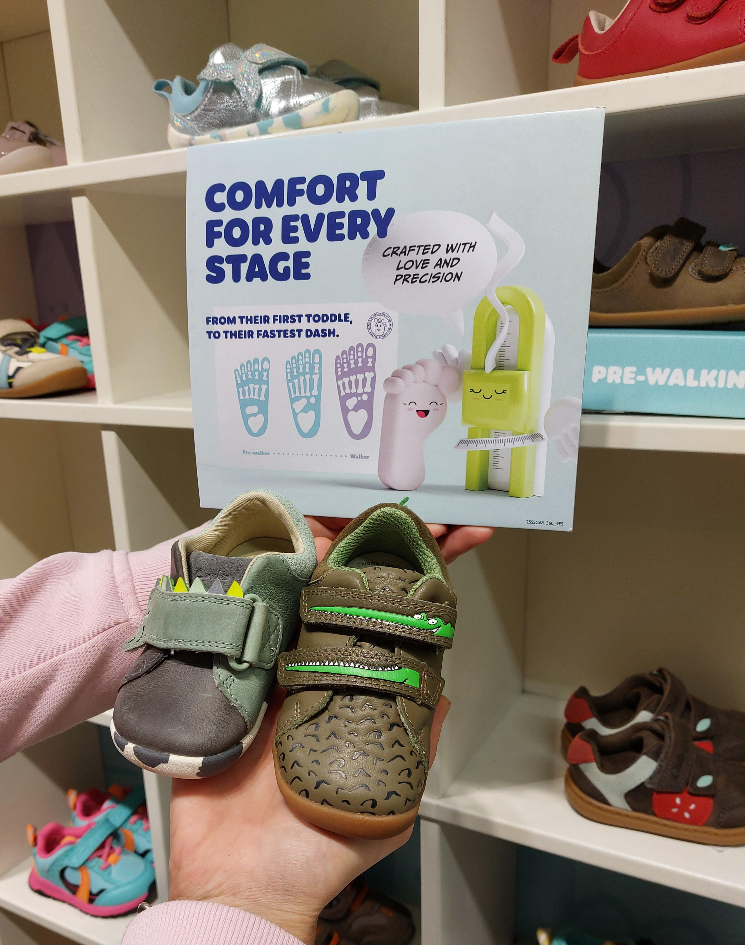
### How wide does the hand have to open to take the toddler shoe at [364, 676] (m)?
0.073 metres

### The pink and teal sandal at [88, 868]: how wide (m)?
0.074 metres

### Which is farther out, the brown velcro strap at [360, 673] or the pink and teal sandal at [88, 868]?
The pink and teal sandal

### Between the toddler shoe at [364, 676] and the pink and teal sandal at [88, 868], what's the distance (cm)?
43.7 centimetres

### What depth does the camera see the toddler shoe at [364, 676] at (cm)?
36.6 centimetres

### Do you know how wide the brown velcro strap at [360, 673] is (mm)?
17 millimetres

